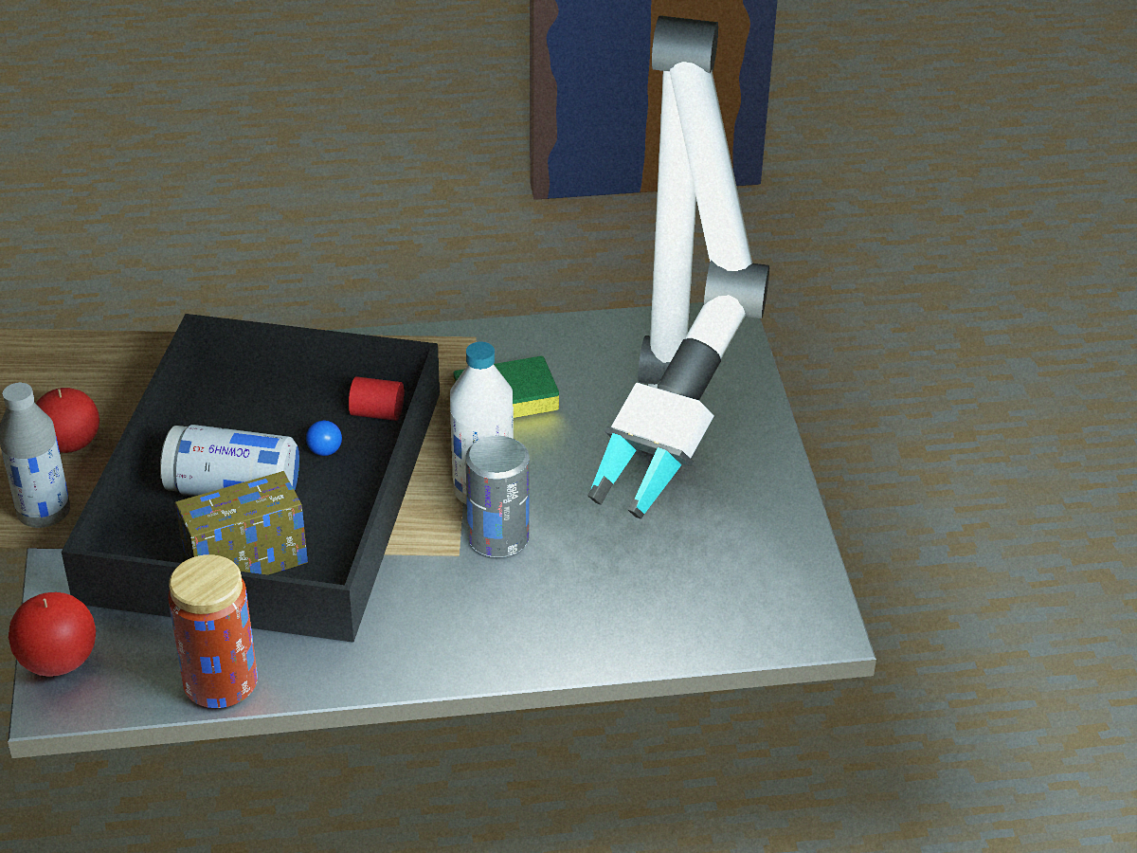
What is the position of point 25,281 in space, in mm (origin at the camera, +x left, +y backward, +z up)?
(964, -3520, 256)

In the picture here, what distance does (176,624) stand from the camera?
1.884 meters

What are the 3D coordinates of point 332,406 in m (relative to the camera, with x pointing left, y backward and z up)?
(0.273, -2.293, 0.024)

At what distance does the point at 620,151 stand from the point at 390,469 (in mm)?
1696

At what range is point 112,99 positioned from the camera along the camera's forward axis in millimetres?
3979

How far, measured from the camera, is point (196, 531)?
6.598 ft

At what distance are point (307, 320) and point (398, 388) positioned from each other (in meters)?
1.230

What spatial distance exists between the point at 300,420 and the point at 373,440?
0.303 ft

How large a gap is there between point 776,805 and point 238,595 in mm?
1044

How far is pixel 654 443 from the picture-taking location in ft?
6.178

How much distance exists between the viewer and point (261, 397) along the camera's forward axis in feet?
7.556

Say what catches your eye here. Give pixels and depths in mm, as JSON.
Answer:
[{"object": "jar", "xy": [212, 631], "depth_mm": 1875}]

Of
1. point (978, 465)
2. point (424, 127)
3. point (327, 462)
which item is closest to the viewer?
point (327, 462)

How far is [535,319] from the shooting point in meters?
2.427

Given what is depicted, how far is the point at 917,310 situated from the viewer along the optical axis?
3.489m

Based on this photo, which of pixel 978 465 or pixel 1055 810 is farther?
pixel 978 465

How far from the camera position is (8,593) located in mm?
2942

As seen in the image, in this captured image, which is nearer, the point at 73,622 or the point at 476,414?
the point at 73,622
